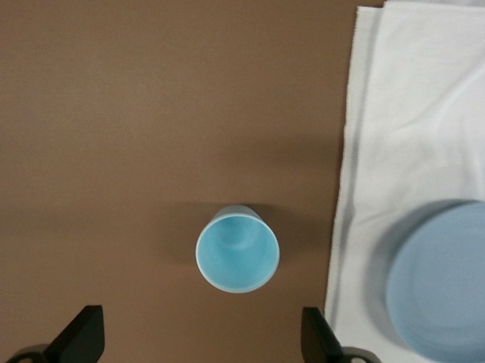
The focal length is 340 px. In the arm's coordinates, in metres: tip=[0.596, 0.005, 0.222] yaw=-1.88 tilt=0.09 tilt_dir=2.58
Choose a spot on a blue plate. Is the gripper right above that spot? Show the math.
Blue plate: pixel (452, 282)
Spot straight below the gripper: (218, 222)
Offset right in the picture ≈ 0.268 m
Offset up in the picture ≈ -0.078 m
Picture right, in the arm's axes = (cos(yaw), sin(yaw)) = (cos(-1.88), sin(-1.88)) = (-0.304, -0.953)
Picture up, in the arm's axes = (-sin(yaw), cos(yaw)) = (0.953, -0.304)
Move = offset right × picture right + offset up × picture up = 0.268 × (-0.304, -0.953) + (-0.078) × (0.953, -0.304) = (-0.156, -0.232) m
New position = tip + move = (0.596, 0.005) + (-0.156, -0.232) = (0.440, -0.227) m
Length of the move = √((-0.156)² + (-0.232)²) = 0.280 m
Lined up (within 0.02 m)? 0.280 ≥ 0.02, so no
